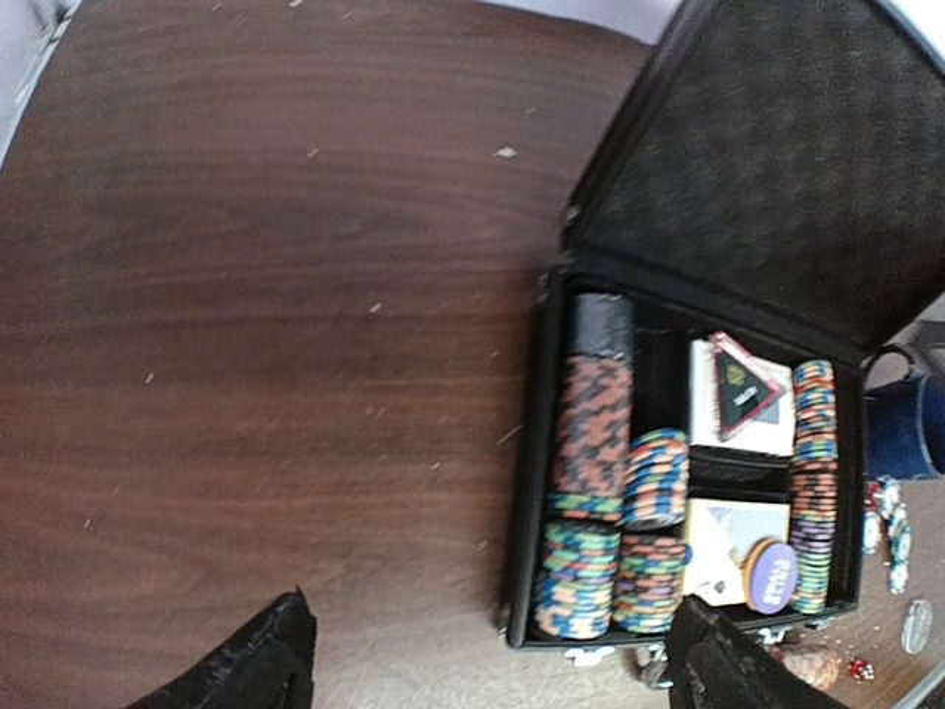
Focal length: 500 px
Should the hand be moved left or right to match up with the case @ (759, 195)?
Right.
How far does the camera sit from the case @ (759, 195)?
Looks like 235 mm.
How far above or below the gripper's pointing line does the case @ (759, 195) sit in the in-hand camera?
The case @ (759, 195) is 77 mm up.
